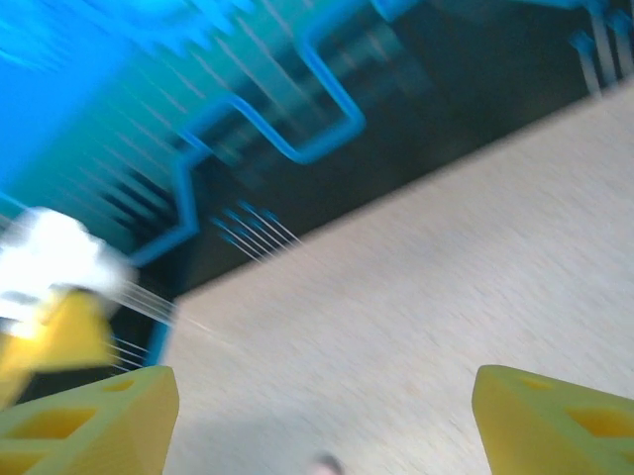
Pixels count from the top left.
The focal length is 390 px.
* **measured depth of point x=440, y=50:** 464 millimeters
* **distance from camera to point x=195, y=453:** 609 millimeters
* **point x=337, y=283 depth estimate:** 615 millimeters
